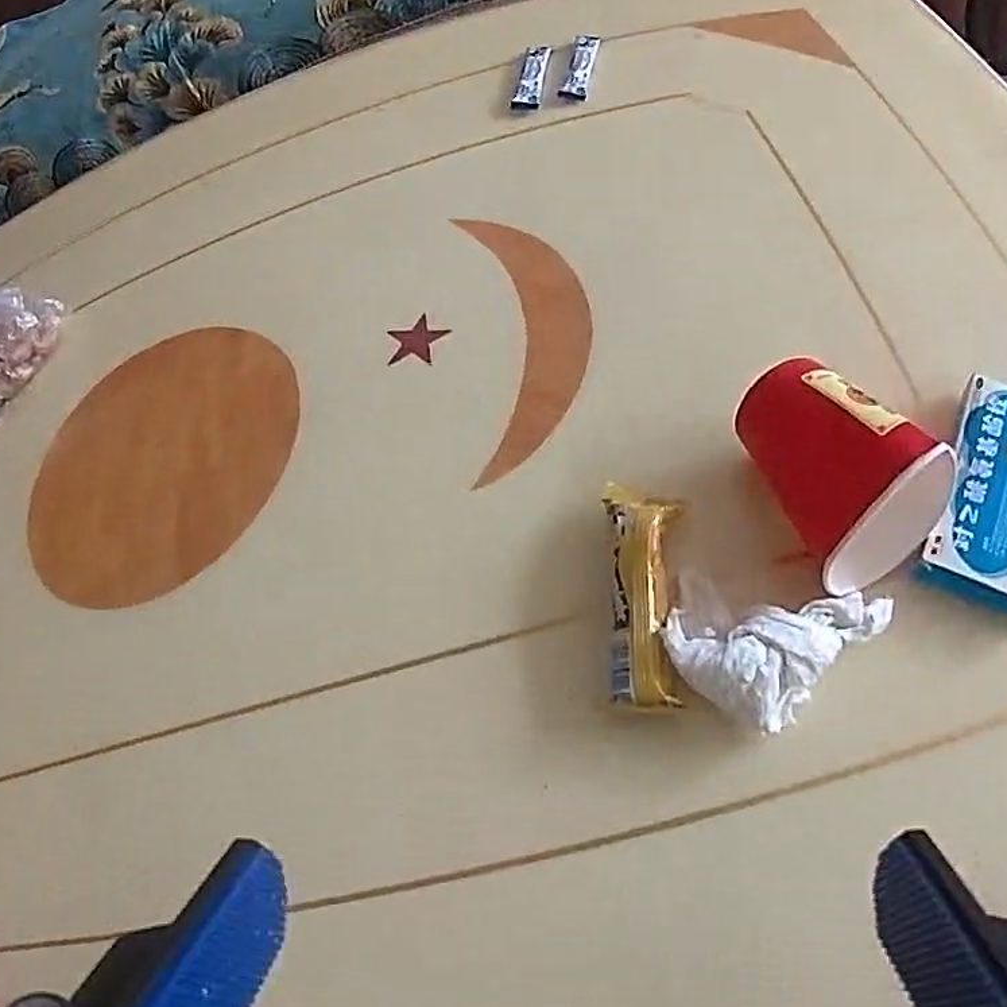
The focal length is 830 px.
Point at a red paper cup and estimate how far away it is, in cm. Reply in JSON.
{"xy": [837, 471], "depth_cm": 31.7}
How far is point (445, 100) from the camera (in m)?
0.524
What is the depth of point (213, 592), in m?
0.410
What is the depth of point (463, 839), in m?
0.351
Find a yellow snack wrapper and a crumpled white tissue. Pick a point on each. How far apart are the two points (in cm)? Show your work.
Yellow snack wrapper: pixel (642, 599), depth ~ 34.2 cm
Crumpled white tissue: pixel (770, 653), depth ~ 32.3 cm
Gap across the image ~ 5.4 cm
Depth gap = 34.2 - 32.3 = 1.9 cm
Distance = sqrt(gap across the image**2 + depth gap**2) = sqrt(5.4**2 + 1.9**2) = 5.7 cm
